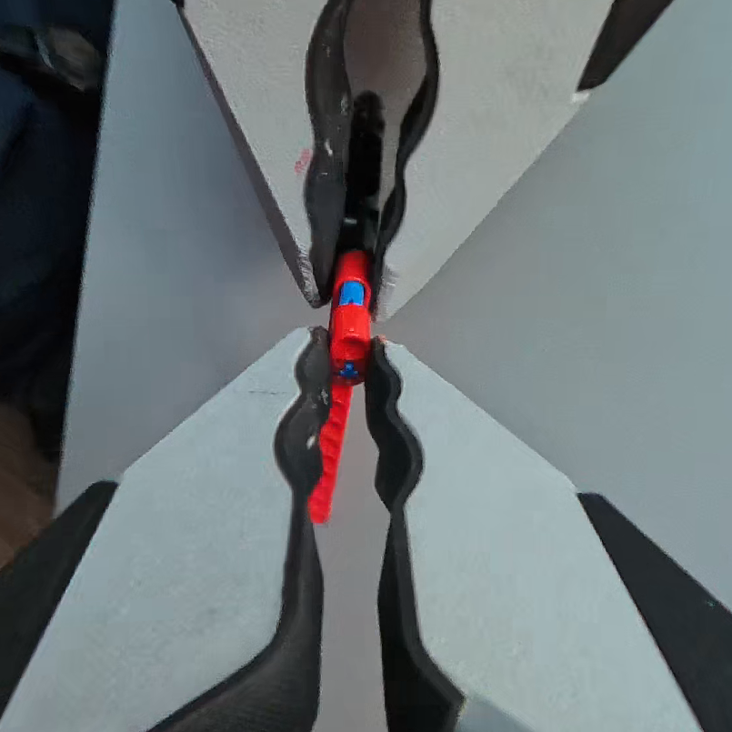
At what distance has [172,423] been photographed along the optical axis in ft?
0.829

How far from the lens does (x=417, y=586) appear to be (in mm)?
80

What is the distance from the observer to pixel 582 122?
6.84 inches

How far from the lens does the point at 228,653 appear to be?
7.1 cm

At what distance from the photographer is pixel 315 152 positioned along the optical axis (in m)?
0.124
